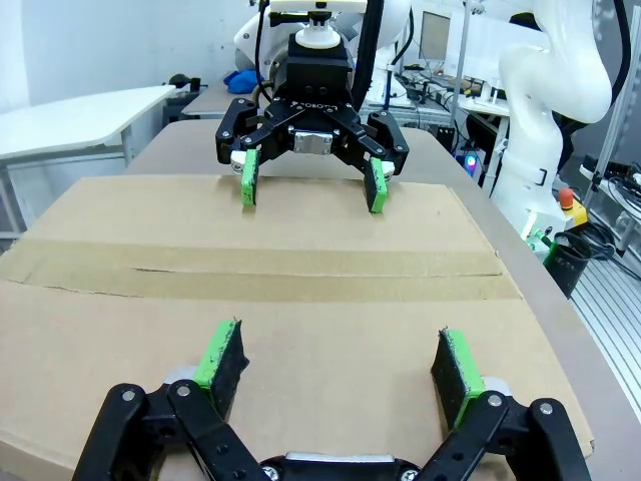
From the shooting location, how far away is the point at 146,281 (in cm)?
18.4

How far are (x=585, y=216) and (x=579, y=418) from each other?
29.86 inches

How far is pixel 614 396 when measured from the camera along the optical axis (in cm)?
23.4

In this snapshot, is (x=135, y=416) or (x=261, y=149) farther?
(x=261, y=149)

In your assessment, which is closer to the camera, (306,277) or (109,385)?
(109,385)

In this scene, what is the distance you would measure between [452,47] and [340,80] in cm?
163.3

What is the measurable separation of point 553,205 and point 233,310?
0.69 m

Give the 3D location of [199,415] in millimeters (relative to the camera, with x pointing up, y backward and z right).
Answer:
(-46, -87, -33)

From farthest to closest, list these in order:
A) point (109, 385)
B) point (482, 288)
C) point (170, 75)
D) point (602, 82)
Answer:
point (170, 75) > point (602, 82) > point (482, 288) > point (109, 385)

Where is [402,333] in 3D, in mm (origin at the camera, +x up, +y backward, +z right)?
(-40, -160, 37)

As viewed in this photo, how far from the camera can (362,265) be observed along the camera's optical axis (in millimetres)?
202

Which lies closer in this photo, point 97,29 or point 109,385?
point 109,385

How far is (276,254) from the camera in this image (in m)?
0.21

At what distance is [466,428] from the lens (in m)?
0.08

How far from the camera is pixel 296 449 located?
112 mm

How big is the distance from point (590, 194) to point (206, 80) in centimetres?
282.7

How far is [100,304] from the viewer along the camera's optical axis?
16.6 cm

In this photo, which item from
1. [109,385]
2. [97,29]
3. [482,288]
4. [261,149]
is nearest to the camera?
[109,385]

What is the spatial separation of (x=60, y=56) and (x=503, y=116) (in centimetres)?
223.1

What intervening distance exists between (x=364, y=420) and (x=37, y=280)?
199mm

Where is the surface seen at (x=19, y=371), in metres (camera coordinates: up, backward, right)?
(-0.059, -0.122, -0.143)

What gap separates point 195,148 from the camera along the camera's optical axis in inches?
24.35

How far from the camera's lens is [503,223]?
46.4 cm
